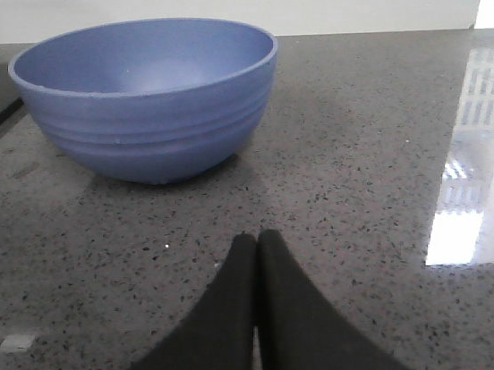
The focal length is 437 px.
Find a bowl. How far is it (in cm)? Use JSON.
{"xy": [144, 98], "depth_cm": 19.2}
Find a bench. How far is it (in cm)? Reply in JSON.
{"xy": [372, 165], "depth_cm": 27.3}
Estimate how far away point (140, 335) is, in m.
0.17
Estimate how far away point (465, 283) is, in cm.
18.9
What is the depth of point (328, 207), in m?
0.24
